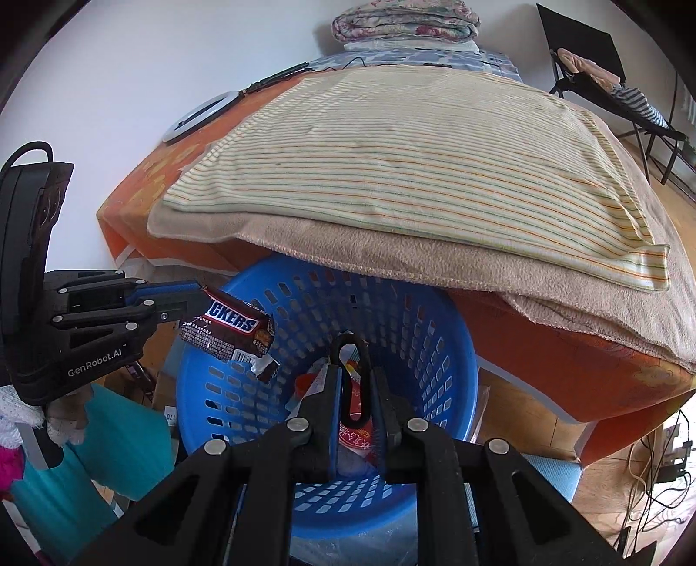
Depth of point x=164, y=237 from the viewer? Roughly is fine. The depth is 0.25 m.
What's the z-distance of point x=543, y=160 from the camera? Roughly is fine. That's 0.18 m.
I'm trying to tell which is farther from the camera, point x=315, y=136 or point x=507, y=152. Point x=315, y=136, by depth.
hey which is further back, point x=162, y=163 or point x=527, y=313 Point x=162, y=163, it's more distant.
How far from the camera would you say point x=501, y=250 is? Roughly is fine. Roughly 0.14 m from the viewpoint.
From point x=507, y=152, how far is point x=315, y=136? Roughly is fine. roughly 0.20 m
